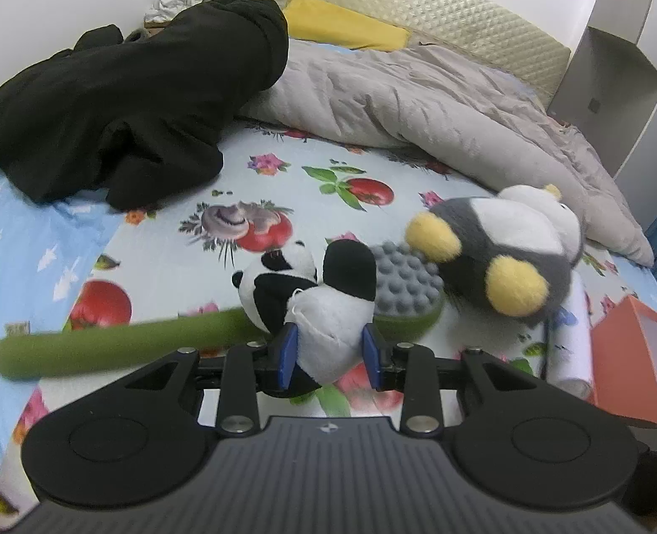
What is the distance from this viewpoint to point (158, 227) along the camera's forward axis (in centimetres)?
30.5

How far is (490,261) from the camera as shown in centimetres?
27.7

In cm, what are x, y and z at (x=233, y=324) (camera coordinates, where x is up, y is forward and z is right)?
(-4.5, 23.4, -7.4)

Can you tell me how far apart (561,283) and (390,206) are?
0.24 meters

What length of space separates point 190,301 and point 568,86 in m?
2.23

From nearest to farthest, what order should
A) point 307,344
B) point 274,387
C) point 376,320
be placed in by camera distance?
point 274,387
point 307,344
point 376,320

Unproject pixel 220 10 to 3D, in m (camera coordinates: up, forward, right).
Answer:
(0.355, 0.307, -0.152)

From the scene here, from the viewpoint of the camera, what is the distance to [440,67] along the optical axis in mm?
786

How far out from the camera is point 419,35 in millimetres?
1291

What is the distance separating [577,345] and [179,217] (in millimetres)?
481

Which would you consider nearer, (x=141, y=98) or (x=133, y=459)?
(x=133, y=459)

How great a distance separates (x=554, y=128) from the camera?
677 mm

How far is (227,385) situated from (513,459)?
0.07m

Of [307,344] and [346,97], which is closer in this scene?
[307,344]

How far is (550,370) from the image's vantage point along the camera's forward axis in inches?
10.90

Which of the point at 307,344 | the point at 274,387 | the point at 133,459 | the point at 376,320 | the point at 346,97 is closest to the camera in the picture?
the point at 133,459

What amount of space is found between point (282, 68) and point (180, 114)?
20.1 centimetres

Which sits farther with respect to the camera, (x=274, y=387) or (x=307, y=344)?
(x=307, y=344)

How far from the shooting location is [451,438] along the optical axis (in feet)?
0.18

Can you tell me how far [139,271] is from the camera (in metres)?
0.27

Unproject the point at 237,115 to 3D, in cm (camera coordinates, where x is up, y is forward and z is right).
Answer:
(26.4, 48.9, -16.0)

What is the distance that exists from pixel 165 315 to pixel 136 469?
0.23 meters

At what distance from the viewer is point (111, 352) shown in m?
0.19
